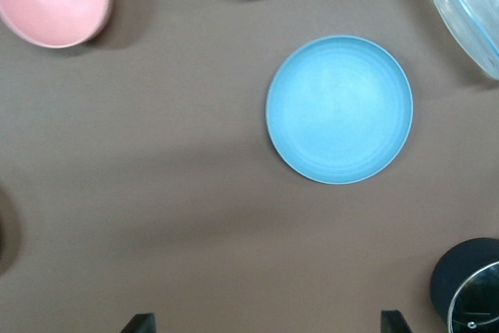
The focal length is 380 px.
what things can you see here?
a blue plate, part of a pink dish, part of a clear container, a dark rounded object and the dark tips of the gripper.
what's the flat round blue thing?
a plate
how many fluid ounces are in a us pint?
there are 16 us fluid ounces in a us pint.
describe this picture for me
it's a view looking down at a brownish-grey surface with a few dishes and other objects spread around, some cut off by the edges.
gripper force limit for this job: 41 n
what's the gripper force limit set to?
41 n
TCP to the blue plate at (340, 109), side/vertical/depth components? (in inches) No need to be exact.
right: 3; up: 4; forward: 15
